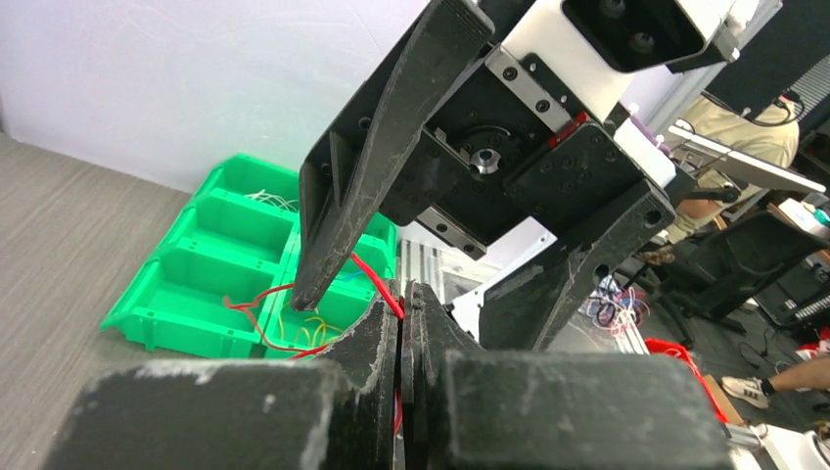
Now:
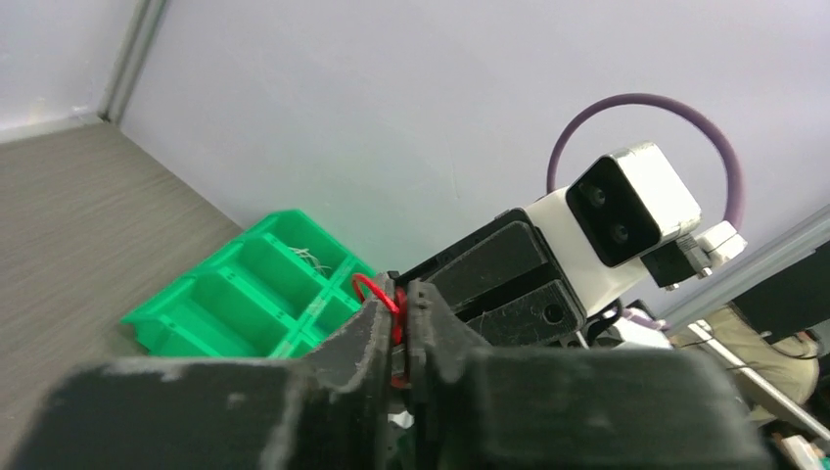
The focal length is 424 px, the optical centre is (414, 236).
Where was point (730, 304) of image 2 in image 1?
[704, 94]
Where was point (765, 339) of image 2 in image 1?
[746, 117]
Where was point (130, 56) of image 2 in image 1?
out of view
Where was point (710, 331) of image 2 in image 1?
[690, 129]
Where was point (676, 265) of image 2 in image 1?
moved
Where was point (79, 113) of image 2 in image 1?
out of view
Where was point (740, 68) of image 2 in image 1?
out of view
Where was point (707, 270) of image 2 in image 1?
moved
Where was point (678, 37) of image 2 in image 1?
out of view
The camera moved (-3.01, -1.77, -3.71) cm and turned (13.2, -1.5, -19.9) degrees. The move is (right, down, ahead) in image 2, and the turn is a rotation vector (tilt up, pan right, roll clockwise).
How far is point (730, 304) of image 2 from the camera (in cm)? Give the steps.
Match in image 1: (704, 94)
Lens distortion: small
With the camera's turn undone = (704, 94) rotated by (-13.2, 1.5, 19.9) degrees = (728, 300)
Shift in y = 300 − 304 = -4 px, too small to triangulate
Depth by eye ≈ 85.2 cm
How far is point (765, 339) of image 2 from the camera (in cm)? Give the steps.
Match in image 1: (746, 117)
Lens distortion: small
With the camera's turn undone = (746, 117) rotated by (-13.2, 1.5, 19.9) degrees = (766, 337)
Shift in y = 337 − 339 = -2 px, too small to triangulate
Depth by eye ≈ 82.1 cm
